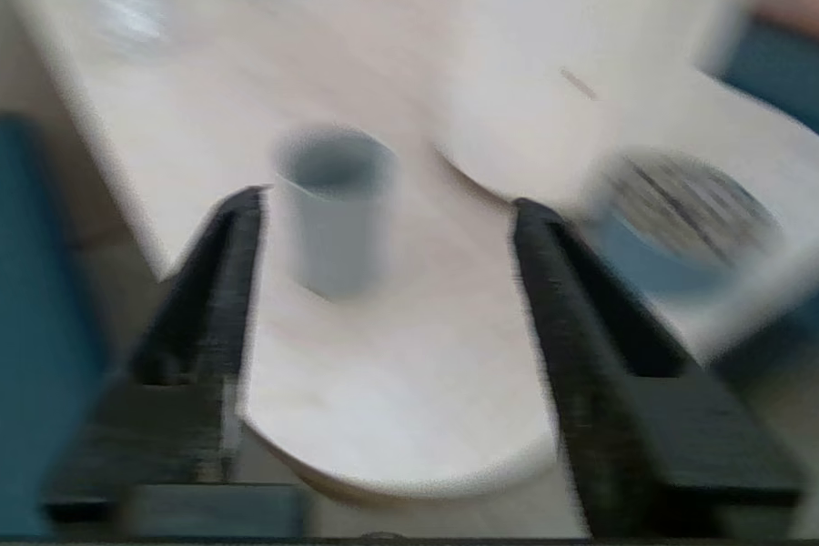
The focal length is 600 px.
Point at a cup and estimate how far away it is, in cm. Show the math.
Position in the image: (332, 210)
Edges: (291, 222), (383, 206)
Size in the image = √((383 − 291)² + (222 − 206)²) = 93 px
Real size ≈ 6.7 cm
Distance from the camera = focal length × real size ÷ size in the image = 600 × 6.7 ÷ 93 = 43.2 cm
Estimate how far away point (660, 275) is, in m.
0.45
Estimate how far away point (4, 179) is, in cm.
105.3
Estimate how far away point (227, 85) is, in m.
0.72
